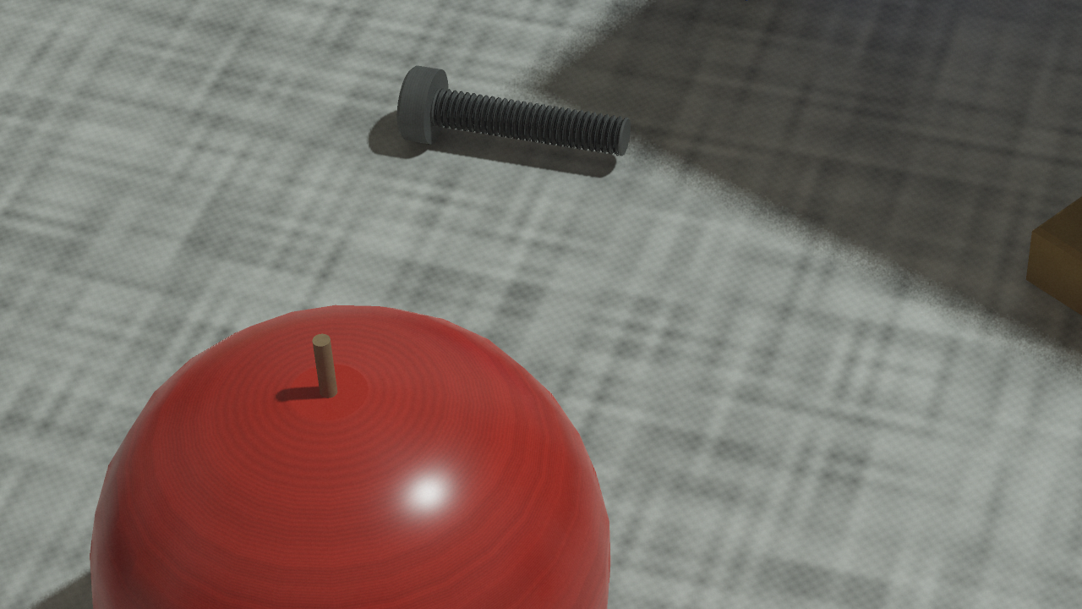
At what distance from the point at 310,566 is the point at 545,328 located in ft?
0.435

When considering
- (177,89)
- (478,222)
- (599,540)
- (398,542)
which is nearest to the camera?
(398,542)

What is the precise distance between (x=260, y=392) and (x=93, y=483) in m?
0.096

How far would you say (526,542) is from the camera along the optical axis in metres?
0.349

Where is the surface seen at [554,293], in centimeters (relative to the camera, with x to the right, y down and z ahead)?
(0.2, -0.2, 47.0)

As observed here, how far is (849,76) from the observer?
20.23 inches

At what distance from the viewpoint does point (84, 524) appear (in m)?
0.432

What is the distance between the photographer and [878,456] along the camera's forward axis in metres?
0.436

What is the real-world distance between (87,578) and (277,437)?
91 millimetres

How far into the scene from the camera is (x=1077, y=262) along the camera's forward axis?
1.483 feet

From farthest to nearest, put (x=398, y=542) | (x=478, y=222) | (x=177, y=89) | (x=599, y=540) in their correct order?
(x=177, y=89) → (x=478, y=222) → (x=599, y=540) → (x=398, y=542)

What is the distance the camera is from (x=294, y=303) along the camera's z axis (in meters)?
0.471

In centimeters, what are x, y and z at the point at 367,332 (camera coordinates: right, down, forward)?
(-2.5, 0.4, 36.3)

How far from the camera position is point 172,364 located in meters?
0.461

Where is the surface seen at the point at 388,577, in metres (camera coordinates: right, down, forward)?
(-0.021, 0.037, 0.339)

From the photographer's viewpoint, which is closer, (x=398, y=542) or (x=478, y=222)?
(x=398, y=542)

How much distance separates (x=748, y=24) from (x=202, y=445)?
0.706 ft

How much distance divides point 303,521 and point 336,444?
12mm

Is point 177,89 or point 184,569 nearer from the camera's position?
point 184,569

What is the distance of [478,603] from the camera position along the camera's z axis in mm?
343

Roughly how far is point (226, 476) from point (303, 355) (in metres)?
0.023

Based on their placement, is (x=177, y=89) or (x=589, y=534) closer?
(x=589, y=534)

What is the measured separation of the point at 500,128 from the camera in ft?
1.622
